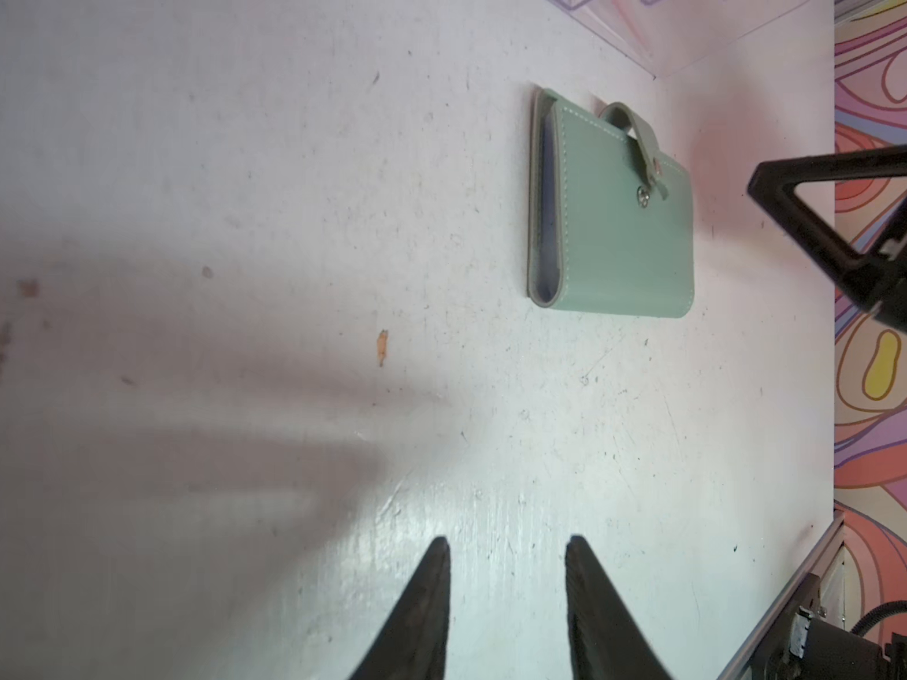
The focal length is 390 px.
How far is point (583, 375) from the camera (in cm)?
17.3
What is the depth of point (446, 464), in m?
0.127
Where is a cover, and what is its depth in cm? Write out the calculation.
Position in the image: (610, 229)
Opposite edges: (609, 314), (615, 102)
Apparent span = √((615 - 609)² + (314 - 102)²) = 212 px
Real span ≈ 8.6 cm
Depth = focal length · real span / apparent span = 390 · 8.6 / 212 = 15.8 cm
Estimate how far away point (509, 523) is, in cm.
14.4
